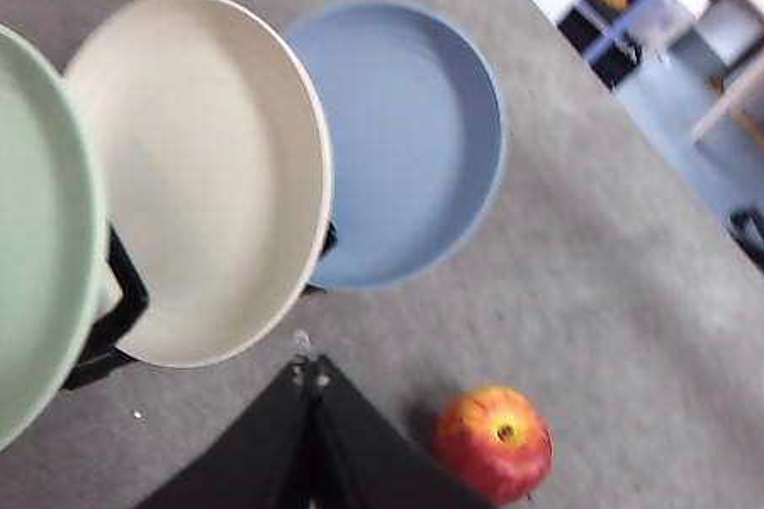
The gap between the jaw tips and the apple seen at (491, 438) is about 38.7 centimeters.
